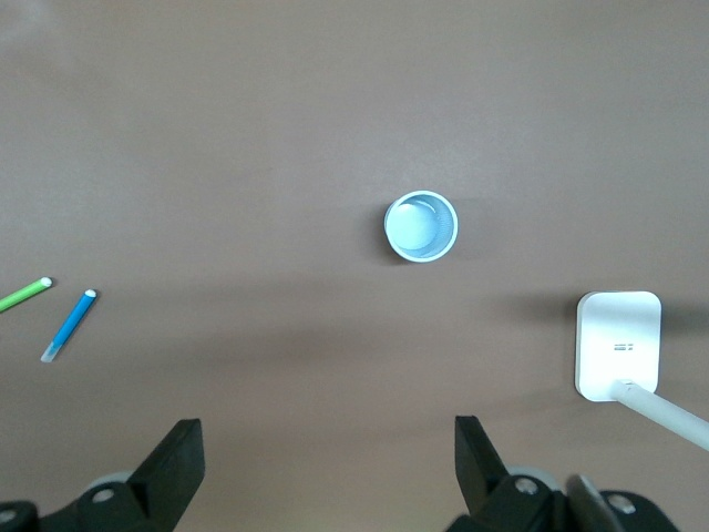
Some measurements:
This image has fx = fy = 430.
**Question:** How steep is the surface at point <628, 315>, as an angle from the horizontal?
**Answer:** 2 deg

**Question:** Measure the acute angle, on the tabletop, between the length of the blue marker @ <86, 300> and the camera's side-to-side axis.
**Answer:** 52 deg

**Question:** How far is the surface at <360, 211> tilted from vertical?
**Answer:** 90 deg

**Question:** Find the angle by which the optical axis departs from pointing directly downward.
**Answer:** 6 deg

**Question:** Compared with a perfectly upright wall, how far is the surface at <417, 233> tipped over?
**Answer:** 88 deg

